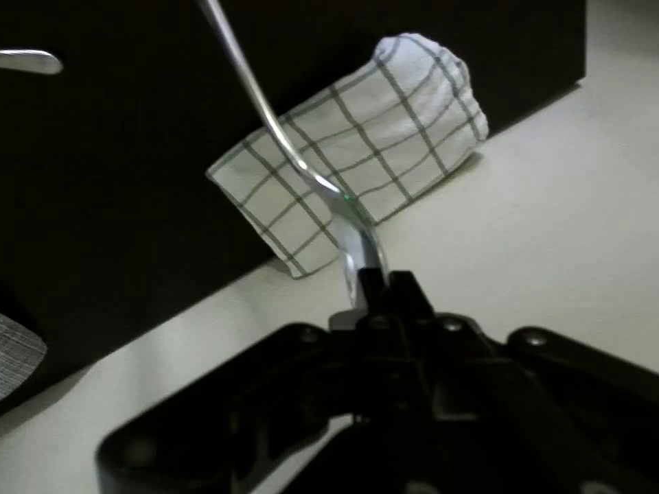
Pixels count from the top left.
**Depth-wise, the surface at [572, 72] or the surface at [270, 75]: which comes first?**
surface at [270, 75]

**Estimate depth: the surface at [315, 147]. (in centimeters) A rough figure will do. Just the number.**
40

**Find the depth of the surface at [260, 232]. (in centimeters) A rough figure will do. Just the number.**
43

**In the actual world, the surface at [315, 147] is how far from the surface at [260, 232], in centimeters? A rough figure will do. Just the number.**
9

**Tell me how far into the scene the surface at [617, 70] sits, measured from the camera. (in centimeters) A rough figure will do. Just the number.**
49

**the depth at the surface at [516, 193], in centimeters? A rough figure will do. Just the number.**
45

